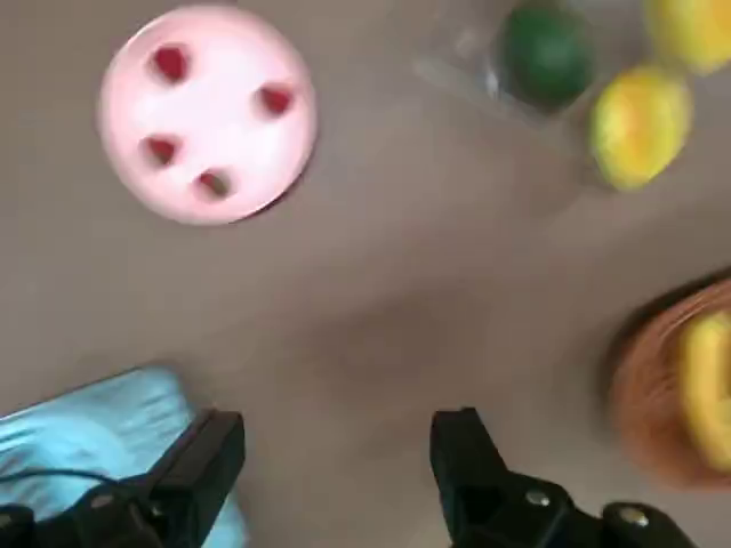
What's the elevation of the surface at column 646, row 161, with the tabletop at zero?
0.083m

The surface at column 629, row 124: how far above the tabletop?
0.083m

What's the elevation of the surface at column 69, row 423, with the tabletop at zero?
0.180m

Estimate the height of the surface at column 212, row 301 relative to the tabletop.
0.000m

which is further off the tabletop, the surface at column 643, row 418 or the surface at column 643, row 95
the surface at column 643, row 95

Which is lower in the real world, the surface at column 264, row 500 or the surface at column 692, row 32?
the surface at column 264, row 500

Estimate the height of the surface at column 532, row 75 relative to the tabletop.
0.063m

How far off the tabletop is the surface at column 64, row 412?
0.176m

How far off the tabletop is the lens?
0.484m

